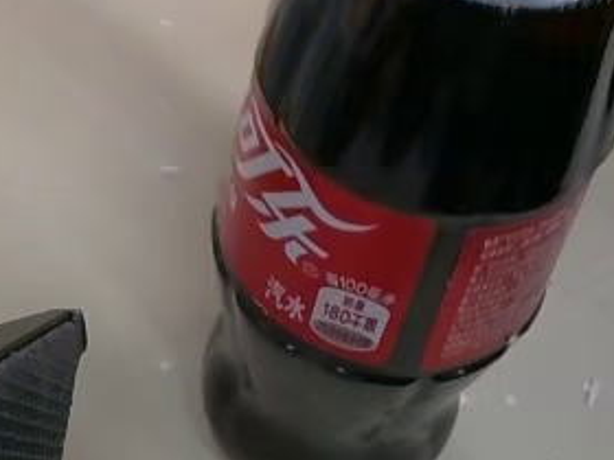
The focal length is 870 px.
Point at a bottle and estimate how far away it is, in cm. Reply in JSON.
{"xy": [428, 119], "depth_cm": 10.1}
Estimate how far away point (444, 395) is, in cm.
14.5
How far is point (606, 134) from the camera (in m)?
0.120
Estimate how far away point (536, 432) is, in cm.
20.2
